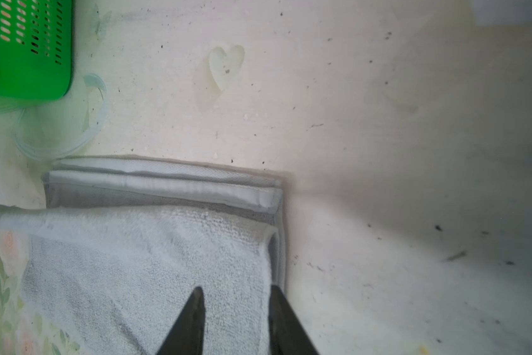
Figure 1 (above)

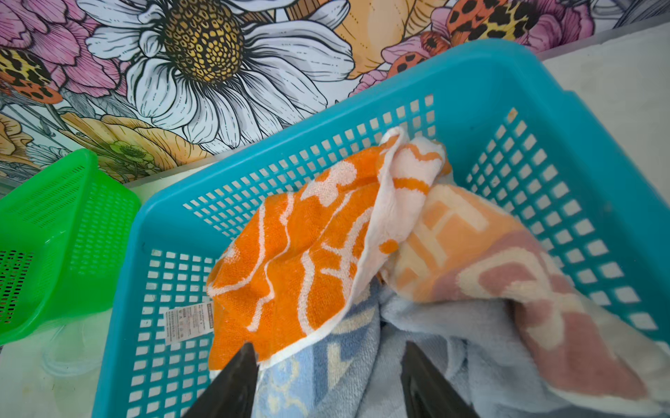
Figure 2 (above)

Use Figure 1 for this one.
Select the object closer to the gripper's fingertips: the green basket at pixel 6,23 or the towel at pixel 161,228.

The towel

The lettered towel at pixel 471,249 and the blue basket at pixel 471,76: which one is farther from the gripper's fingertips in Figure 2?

The blue basket

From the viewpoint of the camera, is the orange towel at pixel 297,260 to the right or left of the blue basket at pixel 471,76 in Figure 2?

Left

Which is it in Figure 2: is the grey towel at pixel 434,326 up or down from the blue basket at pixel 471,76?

Down

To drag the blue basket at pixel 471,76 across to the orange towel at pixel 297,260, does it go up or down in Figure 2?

Down

